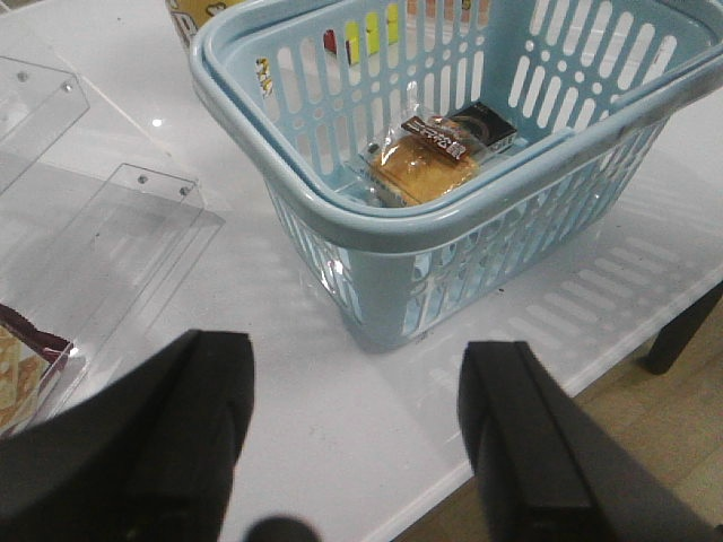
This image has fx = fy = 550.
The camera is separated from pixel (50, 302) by 458 mm.
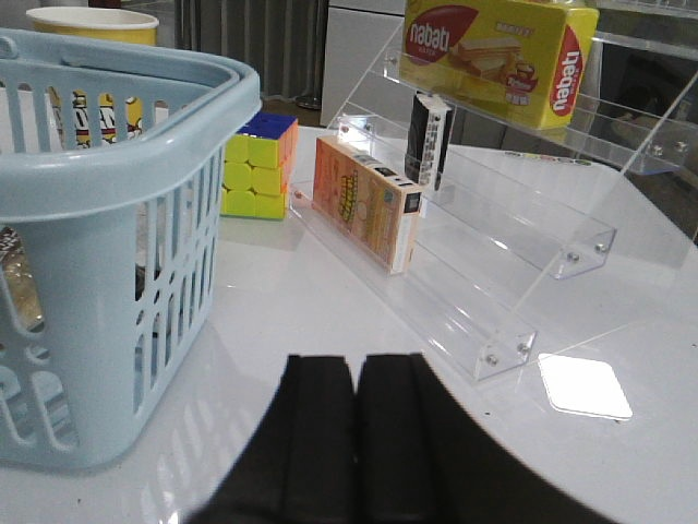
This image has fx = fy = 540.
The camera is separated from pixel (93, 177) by 180 mm.
